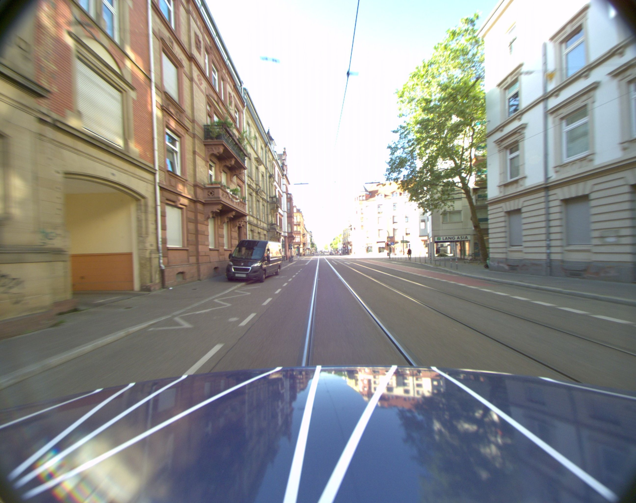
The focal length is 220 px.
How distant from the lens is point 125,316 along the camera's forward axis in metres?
6.40

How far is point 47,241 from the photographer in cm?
575

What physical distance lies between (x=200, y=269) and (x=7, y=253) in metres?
8.31

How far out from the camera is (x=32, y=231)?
15.3 ft

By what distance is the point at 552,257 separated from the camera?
10517 millimetres

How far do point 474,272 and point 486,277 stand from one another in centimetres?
247

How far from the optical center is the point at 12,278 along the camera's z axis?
429 centimetres

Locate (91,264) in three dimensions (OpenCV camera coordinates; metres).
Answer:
(-9.39, 0.42, 9.19)

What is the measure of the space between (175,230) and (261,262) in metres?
4.53

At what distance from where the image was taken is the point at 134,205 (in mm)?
8890

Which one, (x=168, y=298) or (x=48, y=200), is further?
(x=168, y=298)

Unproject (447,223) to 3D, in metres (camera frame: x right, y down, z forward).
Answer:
(16.18, -3.81, 28.21)

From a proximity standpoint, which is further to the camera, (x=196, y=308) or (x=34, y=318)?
(x=196, y=308)

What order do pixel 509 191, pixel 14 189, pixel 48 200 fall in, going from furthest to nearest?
pixel 509 191 → pixel 48 200 → pixel 14 189

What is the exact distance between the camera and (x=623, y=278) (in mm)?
8040

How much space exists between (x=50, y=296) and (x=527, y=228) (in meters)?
18.4

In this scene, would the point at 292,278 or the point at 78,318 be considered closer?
the point at 78,318

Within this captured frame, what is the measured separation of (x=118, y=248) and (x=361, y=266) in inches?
743

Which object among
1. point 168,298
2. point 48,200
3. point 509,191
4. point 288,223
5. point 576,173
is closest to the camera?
point 48,200

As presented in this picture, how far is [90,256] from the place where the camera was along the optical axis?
9186mm

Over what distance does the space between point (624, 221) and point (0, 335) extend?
17.4 meters

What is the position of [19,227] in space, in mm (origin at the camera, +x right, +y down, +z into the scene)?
(-6002, -529, 4479)

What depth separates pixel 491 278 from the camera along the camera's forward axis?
38.0 feet
